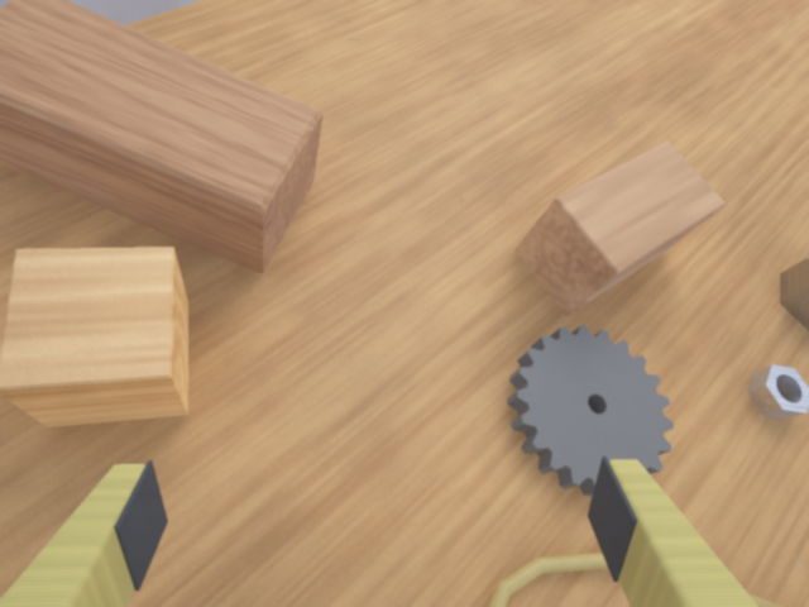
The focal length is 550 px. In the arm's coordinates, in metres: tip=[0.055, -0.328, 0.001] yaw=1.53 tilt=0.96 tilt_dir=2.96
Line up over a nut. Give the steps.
Nut: pixel (786, 387)
Going straight down, the gripper lands at: (348, 511)
Gap right in the picture ≈ 0.154 m
Gap up in the picture ≈ 0.041 m
Picture right, in the arm's axes = (cos(yaw), sin(yaw)) = (cos(1.53), sin(1.53)) = (0.041, 0.999)
Picture up, in the arm's axes = (-sin(yaw), cos(yaw)) = (-0.999, 0.041)
Move = gap right · picture right + gap up · picture up = 0.154 · (0.041, 0.999) + 0.041 · (-0.999, 0.041) = (-0.035, 0.156) m
Target = tip + move = (0.055, -0.328) + (-0.035, 0.156) = (0.020, -0.172) m
Length of the move = √((-0.035)² + 0.156²) = 0.160 m
Lined up to begin with (within 0.02 m)? 0.160 ≥ 0.02, so no
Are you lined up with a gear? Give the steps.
Gear: pixel (568, 417)
Going straight down, the gripper lands at: (348, 511)
Gap right in the picture ≈ 0.064 m
Gap up in the picture ≈ 0.026 m
Picture right, in the arm's axes = (cos(yaw), sin(yaw)) = (cos(1.53), sin(1.53)) = (0.041, 0.999)
Picture up, in the arm's axes = (-sin(yaw), cos(yaw)) = (-0.999, 0.041)
Move = gap right · picture right + gap up · picture up = 0.064 · (0.041, 0.999) + 0.026 · (-0.999, 0.041) = (-0.023, 0.065) m
Target = tip + move = (0.055, -0.328) + (-0.023, 0.065) = (0.032, -0.263) m
Length of the move = √((-0.023)² + 0.065²) = 0.069 m
Lined up (within 0.02 m)? 0.069 ≥ 0.02, so no
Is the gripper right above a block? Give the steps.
Block: pixel (96, 335)
Going straight down, the gripper lands at: (348, 511)
Gap right in the picture ≈ -0.060 m
Gap up in the picture ≈ 0.032 m
Picture right, in the arm's axes = (cos(yaw), sin(yaw)) = (cos(1.53), sin(1.53)) = (0.041, 0.999)
Picture up, in the arm's axes = (-sin(yaw), cos(yaw)) = (-0.999, 0.041)
Move = gap right · picture right + gap up · picture up = -0.060 · (0.041, 0.999) + 0.032 · (-0.999, 0.041) = (-0.034, -0.059) m
Target = tip + move = (0.055, -0.328) + (-0.034, -0.059) = (0.021, -0.387) m
Length of the move = √((-0.034)² + (-0.059)²) = 0.068 m
Lined up (within 0.02 m)? 0.068 ≥ 0.02, so no
